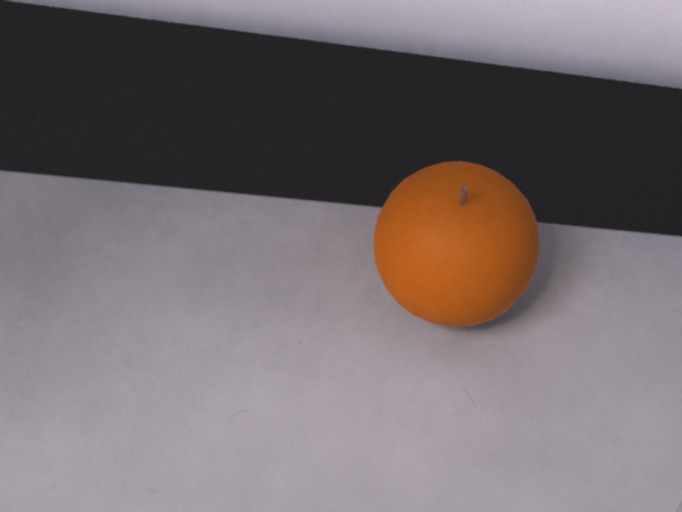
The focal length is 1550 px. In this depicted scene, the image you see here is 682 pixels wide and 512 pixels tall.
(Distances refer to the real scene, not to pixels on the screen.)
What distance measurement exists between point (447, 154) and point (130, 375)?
105.2 centimetres

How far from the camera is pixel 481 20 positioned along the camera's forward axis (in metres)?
0.279

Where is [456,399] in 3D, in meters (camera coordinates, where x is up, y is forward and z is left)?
(-0.056, 0.608, -0.045)

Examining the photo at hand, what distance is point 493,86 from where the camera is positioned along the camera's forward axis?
1.680m

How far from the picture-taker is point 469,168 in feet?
1.960

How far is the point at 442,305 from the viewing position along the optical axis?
588mm

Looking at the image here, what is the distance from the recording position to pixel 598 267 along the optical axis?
0.640m

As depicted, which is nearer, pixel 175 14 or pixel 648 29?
pixel 648 29

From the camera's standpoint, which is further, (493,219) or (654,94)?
(654,94)

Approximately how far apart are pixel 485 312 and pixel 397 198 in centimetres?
5.5

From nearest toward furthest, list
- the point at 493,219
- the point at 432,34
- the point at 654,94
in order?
the point at 432,34 → the point at 493,219 → the point at 654,94

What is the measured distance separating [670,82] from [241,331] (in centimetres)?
36.6

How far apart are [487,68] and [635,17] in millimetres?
1442

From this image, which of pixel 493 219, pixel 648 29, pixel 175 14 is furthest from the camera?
pixel 493 219

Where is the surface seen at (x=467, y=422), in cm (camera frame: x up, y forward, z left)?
(-6.5, 60.3, -4.9)

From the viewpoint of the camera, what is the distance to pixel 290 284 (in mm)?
634

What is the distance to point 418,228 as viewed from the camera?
583mm

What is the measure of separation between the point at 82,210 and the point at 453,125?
1.036 m

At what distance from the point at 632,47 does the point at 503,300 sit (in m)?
0.327

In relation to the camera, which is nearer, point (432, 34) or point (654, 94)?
point (432, 34)

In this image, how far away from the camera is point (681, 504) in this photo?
0.463 m

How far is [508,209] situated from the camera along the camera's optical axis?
58.7cm

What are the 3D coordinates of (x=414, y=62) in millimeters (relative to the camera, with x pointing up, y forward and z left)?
(211, 1695, -81)
